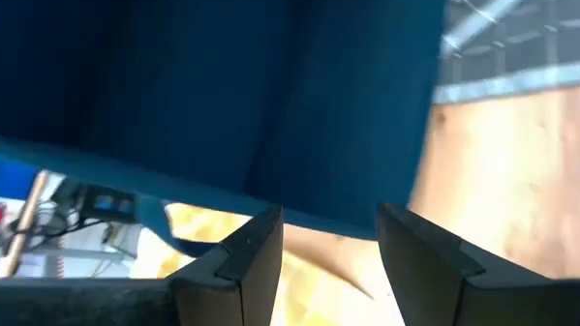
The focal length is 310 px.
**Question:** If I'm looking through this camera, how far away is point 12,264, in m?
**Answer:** 2.085 metres

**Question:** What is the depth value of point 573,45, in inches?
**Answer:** 8.8 inches

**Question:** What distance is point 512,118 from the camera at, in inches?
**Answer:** 9.2 inches

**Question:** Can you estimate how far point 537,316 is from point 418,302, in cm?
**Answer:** 3.5 centimetres

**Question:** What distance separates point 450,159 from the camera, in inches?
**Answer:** 10.0 inches

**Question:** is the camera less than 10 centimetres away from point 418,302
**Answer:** Yes

